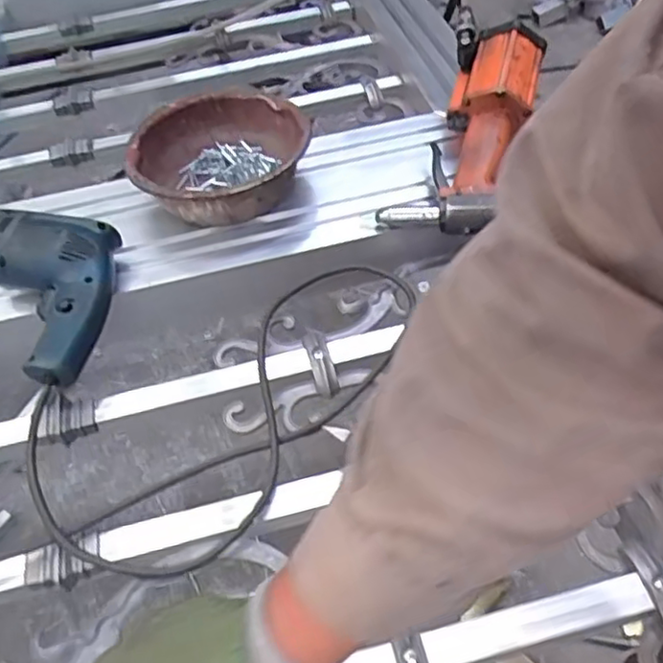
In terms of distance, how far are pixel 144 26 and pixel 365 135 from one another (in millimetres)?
694

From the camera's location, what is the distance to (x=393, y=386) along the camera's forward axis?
1.055 ft

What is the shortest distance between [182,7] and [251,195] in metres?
0.665

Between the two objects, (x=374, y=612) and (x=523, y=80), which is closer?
(x=374, y=612)

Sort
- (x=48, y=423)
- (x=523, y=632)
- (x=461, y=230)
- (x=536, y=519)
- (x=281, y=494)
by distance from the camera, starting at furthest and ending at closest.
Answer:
(x=461, y=230) > (x=48, y=423) > (x=281, y=494) > (x=523, y=632) > (x=536, y=519)

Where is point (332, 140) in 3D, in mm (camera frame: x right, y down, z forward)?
(2, -231, 811)

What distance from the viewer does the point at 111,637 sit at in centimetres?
46.4

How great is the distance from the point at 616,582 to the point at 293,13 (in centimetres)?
96.6

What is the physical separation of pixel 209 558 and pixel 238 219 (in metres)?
0.354

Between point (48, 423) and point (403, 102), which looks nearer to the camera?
point (48, 423)

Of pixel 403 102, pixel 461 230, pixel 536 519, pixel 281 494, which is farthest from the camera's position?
pixel 403 102

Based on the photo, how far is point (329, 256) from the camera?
0.700 m

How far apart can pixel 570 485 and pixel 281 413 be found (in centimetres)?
35.6

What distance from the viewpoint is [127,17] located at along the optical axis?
4.089 feet

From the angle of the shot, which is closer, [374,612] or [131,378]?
[374,612]

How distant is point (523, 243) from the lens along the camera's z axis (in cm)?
27.6

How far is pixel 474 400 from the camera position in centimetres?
29.4

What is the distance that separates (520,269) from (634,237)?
4.5 cm

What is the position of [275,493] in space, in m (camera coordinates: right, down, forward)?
(-0.045, 0.131, 0.540)

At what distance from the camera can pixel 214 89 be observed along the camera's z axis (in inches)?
40.24

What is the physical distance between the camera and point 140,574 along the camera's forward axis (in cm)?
49.3

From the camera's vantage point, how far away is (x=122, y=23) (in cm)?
126.1

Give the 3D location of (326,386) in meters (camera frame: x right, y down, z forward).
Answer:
(-0.005, 0.051, 0.623)
